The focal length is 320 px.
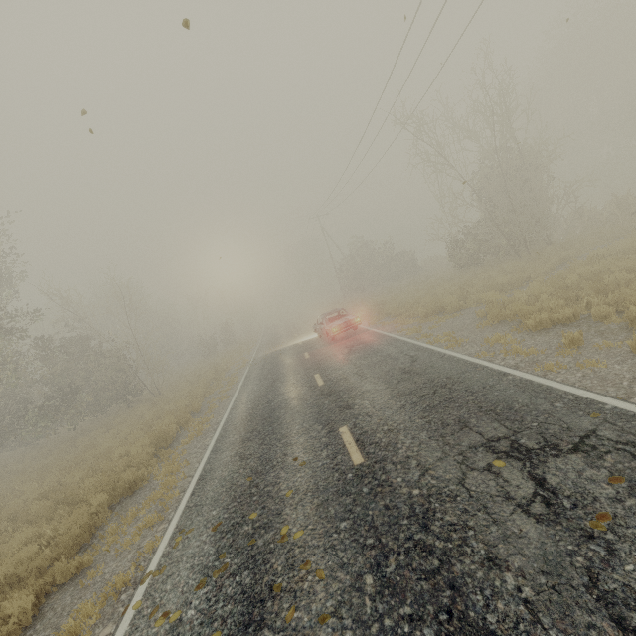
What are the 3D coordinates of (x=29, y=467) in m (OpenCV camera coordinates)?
(-14.51, 7.52, 15.98)

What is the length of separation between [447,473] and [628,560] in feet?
6.15

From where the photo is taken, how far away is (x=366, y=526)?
3.94 metres

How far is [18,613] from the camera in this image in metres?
4.98

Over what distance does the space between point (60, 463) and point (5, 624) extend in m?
10.1

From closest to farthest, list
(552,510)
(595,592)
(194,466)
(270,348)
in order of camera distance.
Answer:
(595,592), (552,510), (194,466), (270,348)

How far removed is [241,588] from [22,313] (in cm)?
1851

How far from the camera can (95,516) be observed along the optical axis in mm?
7590

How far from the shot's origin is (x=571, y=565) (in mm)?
2686

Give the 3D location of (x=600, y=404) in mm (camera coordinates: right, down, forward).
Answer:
(4053, 1246, 4559)

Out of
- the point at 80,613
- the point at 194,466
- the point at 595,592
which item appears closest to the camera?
the point at 595,592

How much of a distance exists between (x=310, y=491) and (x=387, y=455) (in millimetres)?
1355

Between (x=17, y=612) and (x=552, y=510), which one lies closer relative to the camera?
(x=552, y=510)

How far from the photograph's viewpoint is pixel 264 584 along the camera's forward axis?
372cm

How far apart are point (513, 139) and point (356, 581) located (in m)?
22.7

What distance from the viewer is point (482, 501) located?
3.64m

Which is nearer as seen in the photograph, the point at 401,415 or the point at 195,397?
the point at 401,415

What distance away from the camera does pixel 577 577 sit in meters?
2.59

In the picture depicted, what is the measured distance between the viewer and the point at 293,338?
24141 millimetres

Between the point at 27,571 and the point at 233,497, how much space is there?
13.3ft

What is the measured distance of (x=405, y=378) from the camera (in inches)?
320

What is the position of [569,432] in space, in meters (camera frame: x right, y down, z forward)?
(3.34, 1.52, 4.21)

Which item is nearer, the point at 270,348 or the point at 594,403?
the point at 594,403
